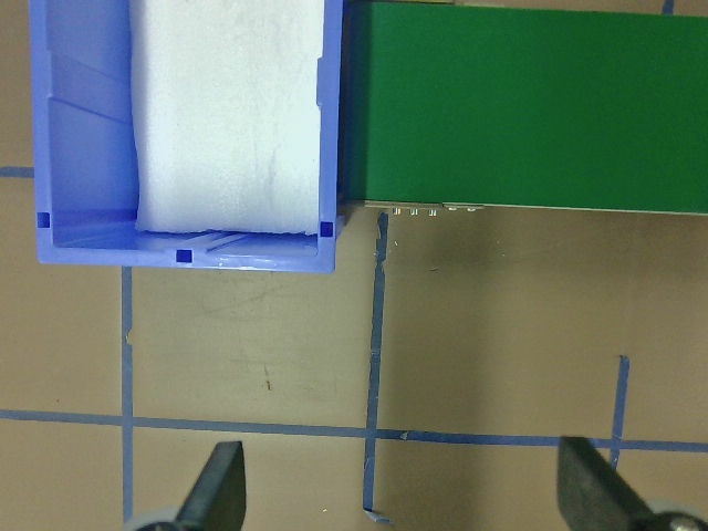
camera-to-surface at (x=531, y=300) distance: 48.4 cm
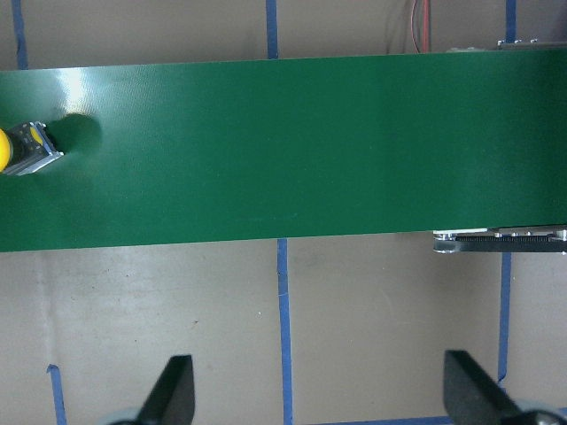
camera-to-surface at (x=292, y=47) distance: 40.1 cm
